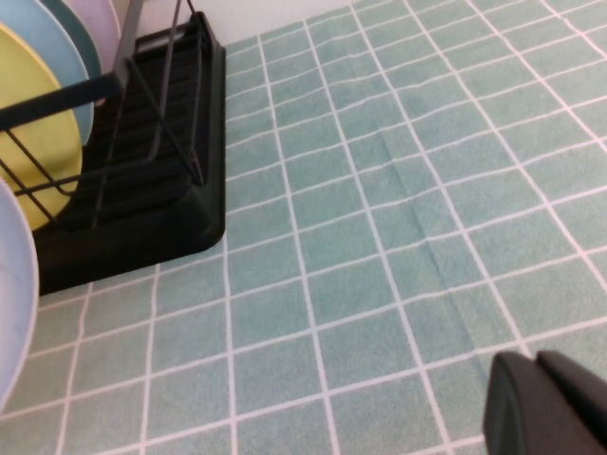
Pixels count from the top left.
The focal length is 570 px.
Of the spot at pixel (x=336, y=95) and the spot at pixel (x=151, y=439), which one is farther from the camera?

spot at pixel (x=336, y=95)

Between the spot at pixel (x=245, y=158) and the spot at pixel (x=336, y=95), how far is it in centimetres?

9.9

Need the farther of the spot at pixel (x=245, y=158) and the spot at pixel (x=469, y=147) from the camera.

spot at pixel (x=245, y=158)

